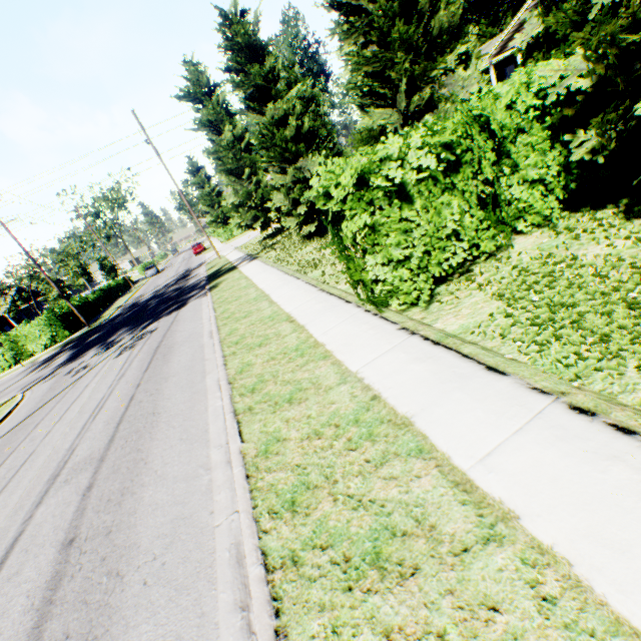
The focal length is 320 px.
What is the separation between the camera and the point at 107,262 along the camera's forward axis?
54281 millimetres

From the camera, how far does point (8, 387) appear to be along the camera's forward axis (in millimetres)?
18734

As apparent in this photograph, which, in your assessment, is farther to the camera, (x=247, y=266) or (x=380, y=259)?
(x=247, y=266)

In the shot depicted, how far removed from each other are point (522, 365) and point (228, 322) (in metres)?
8.31

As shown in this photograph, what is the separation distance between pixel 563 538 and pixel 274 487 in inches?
104

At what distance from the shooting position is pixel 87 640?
10.3 feet

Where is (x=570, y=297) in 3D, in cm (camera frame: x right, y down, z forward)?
(329, -30, 422)

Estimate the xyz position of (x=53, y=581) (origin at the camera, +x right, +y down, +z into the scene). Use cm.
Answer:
(-333, 325, 400)

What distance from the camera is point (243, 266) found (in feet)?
60.7

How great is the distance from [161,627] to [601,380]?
4758 millimetres

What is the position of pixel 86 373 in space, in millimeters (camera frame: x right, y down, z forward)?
(-9543, 2146, 13078)

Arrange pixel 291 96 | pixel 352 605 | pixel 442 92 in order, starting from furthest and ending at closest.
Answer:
1. pixel 291 96
2. pixel 442 92
3. pixel 352 605

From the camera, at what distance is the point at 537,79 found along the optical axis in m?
5.35

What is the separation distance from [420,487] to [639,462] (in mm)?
1609

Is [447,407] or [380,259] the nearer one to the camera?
[447,407]

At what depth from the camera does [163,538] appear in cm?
384

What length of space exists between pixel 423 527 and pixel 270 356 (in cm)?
453

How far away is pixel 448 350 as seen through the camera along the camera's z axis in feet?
14.3

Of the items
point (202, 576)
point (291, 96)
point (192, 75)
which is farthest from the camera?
point (192, 75)

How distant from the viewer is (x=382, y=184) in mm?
4793

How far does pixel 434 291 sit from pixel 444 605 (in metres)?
4.91

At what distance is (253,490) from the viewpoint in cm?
372
